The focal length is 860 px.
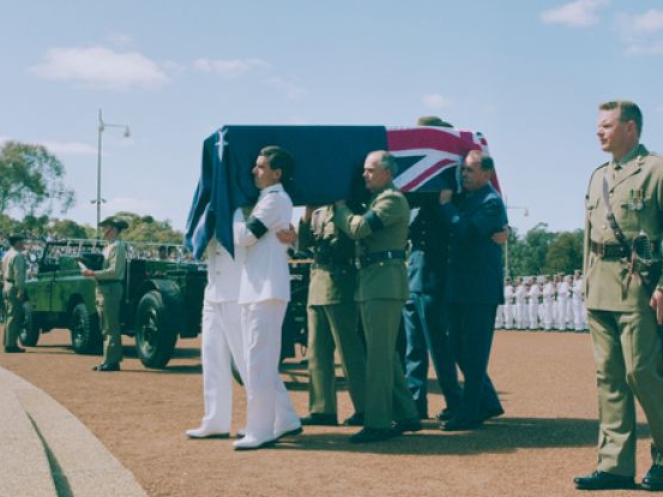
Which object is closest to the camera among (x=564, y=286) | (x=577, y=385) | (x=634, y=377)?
(x=634, y=377)

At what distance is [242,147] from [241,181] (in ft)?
0.90

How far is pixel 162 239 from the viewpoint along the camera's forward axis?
72738mm

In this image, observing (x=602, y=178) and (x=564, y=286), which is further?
(x=564, y=286)

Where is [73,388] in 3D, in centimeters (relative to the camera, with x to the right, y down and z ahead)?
(-266, 144, 889)

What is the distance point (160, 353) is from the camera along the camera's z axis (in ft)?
35.8

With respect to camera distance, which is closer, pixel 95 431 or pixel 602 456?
pixel 602 456

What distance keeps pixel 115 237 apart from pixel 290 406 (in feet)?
17.2

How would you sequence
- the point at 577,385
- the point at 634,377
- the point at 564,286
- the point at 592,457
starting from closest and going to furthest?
the point at 634,377 → the point at 592,457 → the point at 577,385 → the point at 564,286

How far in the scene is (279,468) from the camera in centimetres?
501

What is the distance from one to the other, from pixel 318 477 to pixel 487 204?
260 cm

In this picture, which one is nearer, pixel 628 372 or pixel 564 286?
pixel 628 372

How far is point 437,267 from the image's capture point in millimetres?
6811

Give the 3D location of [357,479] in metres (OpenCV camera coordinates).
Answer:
(0.15, 1.28, 4.74)

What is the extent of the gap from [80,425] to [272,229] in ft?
6.89

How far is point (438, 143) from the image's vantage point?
23.0 ft

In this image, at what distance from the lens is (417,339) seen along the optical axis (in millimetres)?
6980

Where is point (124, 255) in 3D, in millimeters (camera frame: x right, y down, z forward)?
(-2485, 80, 10350)

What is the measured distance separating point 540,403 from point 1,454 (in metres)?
5.06

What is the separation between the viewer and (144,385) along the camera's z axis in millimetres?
9259

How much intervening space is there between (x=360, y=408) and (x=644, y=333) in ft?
8.64

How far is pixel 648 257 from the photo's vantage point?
4.45 metres

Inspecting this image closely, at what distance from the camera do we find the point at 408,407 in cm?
626
